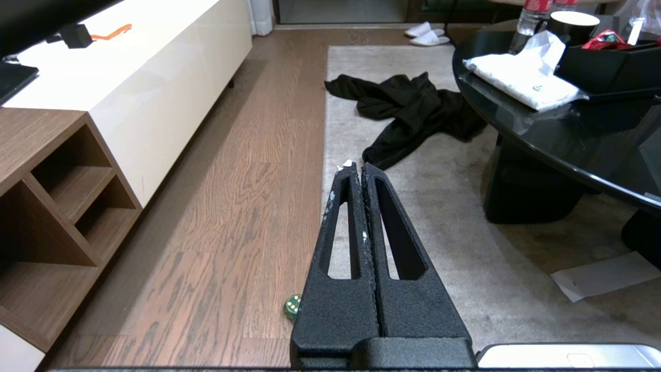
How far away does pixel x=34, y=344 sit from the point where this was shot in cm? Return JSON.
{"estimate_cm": 58.9}
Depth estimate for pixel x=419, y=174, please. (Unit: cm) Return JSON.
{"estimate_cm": 112.9}
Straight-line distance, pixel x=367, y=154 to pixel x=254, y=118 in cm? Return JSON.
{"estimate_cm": 56.5}
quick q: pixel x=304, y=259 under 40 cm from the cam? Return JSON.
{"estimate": false}
